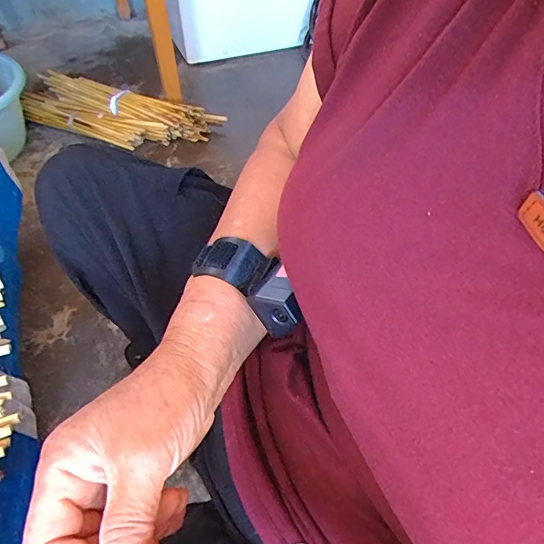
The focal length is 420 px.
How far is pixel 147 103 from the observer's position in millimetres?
1253

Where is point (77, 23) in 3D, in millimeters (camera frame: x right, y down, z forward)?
(-782, -997, 1684)

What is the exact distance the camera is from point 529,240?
0.150m

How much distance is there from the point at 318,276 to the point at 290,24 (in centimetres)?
169.5

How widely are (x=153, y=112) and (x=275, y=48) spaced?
26.44 inches

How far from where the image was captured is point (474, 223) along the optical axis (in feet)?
0.537

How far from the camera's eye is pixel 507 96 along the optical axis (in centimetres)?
14.9

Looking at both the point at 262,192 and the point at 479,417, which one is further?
the point at 262,192

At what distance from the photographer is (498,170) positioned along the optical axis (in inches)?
6.10

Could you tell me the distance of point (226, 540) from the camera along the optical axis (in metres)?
0.294

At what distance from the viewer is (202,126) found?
127.9 centimetres

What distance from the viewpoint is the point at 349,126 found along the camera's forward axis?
20.4 centimetres

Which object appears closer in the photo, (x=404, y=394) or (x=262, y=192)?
(x=404, y=394)

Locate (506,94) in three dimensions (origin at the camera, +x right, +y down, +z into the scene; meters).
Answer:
(0.083, -0.063, 0.149)

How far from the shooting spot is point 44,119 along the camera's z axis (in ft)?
4.127

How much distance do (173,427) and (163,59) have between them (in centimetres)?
127.4

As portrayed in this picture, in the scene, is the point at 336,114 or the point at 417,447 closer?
the point at 417,447

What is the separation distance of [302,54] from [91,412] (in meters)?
1.728

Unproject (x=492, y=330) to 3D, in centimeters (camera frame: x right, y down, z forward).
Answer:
(8.3, 2.2, 15.8)

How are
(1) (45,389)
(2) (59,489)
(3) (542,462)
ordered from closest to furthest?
(3) (542,462) → (2) (59,489) → (1) (45,389)

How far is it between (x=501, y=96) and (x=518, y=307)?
0.076 meters

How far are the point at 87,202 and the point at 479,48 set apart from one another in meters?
0.409

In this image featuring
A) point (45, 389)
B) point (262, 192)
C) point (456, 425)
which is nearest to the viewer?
point (456, 425)
